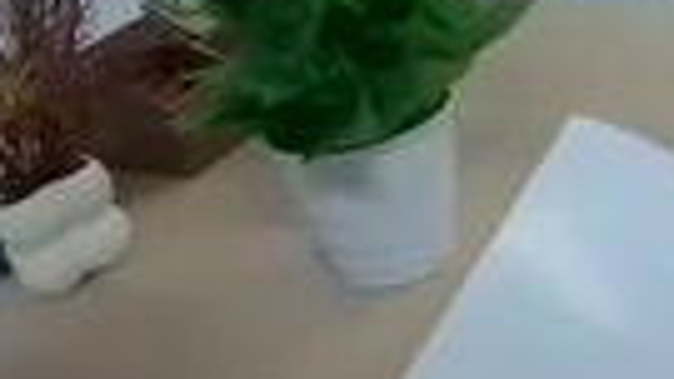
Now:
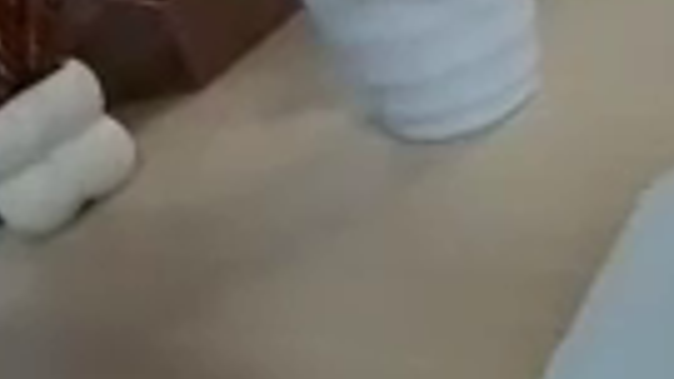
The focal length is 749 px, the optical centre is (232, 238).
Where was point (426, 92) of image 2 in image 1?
[363, 258]
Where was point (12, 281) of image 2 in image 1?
[20, 330]
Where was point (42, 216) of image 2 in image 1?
[51, 282]
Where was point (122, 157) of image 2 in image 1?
[121, 238]
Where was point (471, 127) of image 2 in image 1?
[396, 282]
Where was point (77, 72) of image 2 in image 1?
[94, 169]
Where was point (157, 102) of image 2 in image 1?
[153, 183]
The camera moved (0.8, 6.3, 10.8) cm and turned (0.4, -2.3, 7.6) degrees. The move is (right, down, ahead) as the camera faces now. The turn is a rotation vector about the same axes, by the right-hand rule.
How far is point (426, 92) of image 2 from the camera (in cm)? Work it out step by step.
In image 1: (363, 258)
Lens distortion: small
Corrected for the turn = (363, 258) rotated by (-0.4, 2.3, -7.6) degrees = (396, 244)
Shift in y = 244 - 92 = 152 px
Pixels from centre = 244 - 238 = 6 px
Depth = (focal length * move down - pixels from centre * move ahead) / shift = (749 * 6.3 - 6 * 10.8) / 152 = (4718.7 - 64.8) / 152 = 4653.9 / 152 = 30.6 cm
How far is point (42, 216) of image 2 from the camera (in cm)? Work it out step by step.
In image 1: (51, 282)
Lens distortion: small
Corrected for the turn = (51, 282) rotated by (-0.4, 2.3, -7.6) degrees = (90, 308)
Shift in y = 308 - 216 = 92 px
Pixels from centre = 308 - 238 = 70 px
Depth = (focal length * move down - pixels from centre * move ahead) / shift = (749 * 6.3 - 70 * 10.8) / 92 = (4718.7 - 756) / 92 = 3962.7 / 92 = 43.1 cm
